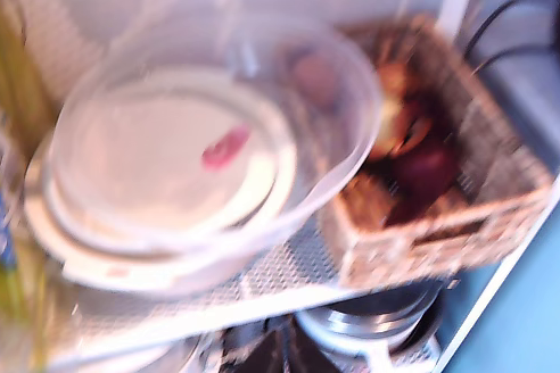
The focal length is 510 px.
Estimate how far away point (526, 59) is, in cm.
60.7
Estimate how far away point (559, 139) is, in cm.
54.1
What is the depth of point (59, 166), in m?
0.46
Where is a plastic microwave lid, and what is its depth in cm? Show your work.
Pixel: (167, 152)
Edges: (50, 152), (272, 148)
Apparent size = sqrt((272 - 50)^2 + (152 - 148)^2) = 222 px
Real size: about 20.2 cm
Distance from the camera = focal length * real size / apparent size = 510 * 20.2 / 222 = 46.4 cm
